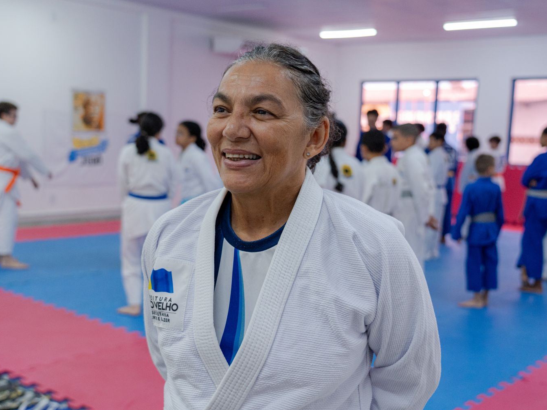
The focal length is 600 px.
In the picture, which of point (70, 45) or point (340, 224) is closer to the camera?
point (340, 224)

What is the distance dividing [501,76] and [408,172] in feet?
25.5

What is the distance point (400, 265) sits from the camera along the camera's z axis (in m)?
1.32

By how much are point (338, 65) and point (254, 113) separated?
45.4 feet

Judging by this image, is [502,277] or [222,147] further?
[502,277]

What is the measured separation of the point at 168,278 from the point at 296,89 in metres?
0.54

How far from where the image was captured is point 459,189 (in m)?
11.7

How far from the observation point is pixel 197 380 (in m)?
1.33

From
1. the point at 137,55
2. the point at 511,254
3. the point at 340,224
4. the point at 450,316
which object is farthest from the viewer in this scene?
the point at 137,55

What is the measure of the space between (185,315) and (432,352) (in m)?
0.59

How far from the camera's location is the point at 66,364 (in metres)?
3.83

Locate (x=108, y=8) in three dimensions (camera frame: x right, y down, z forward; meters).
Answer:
(-2.76, -3.30, 10.06)

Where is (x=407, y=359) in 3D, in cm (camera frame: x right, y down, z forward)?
(31, 36, 137)

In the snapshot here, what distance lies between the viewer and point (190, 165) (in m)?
5.42

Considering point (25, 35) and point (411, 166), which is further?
point (25, 35)

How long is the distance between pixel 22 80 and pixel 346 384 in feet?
29.2

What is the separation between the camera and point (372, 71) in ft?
46.4

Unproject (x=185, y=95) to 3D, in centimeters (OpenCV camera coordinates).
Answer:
(-168, -211, 1153)

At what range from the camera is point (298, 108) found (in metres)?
1.35

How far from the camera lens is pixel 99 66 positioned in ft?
32.9

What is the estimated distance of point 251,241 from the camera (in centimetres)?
141

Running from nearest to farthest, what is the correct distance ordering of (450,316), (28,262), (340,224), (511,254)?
(340,224)
(450,316)
(28,262)
(511,254)

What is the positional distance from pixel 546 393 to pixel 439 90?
10.7 metres
